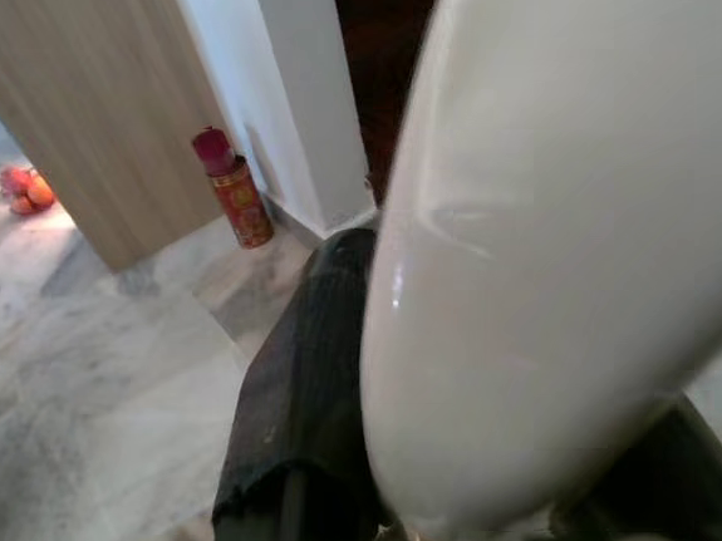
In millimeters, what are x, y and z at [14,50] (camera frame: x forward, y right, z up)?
(1025, -689, 437)

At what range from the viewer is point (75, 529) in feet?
2.931

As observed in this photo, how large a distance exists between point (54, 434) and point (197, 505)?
37.8cm

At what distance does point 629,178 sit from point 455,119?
2.1cm

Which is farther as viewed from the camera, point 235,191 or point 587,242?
point 235,191

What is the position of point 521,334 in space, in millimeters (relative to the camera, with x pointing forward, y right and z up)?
(59, 19, -7)

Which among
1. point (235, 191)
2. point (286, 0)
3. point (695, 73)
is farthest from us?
point (235, 191)

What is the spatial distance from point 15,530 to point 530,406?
1.145 m

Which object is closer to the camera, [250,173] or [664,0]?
[664,0]

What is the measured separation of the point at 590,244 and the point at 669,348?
0.017 metres

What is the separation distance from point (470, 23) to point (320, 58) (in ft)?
3.162

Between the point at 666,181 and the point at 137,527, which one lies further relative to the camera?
the point at 137,527

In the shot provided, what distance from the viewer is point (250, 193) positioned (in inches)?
49.64

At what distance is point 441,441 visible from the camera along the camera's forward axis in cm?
6.4

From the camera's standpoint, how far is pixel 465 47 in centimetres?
6.1

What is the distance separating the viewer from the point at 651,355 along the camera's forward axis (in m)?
0.059

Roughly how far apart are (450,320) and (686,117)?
0.033 metres

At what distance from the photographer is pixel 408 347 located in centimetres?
6.5

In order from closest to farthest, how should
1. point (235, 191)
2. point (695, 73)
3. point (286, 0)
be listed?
point (695, 73) < point (286, 0) < point (235, 191)

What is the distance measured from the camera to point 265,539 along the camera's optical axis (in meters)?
0.062

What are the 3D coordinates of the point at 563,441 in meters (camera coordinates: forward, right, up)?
(0.061, 0.025, -0.021)

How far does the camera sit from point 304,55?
928mm

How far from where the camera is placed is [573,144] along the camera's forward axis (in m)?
0.054
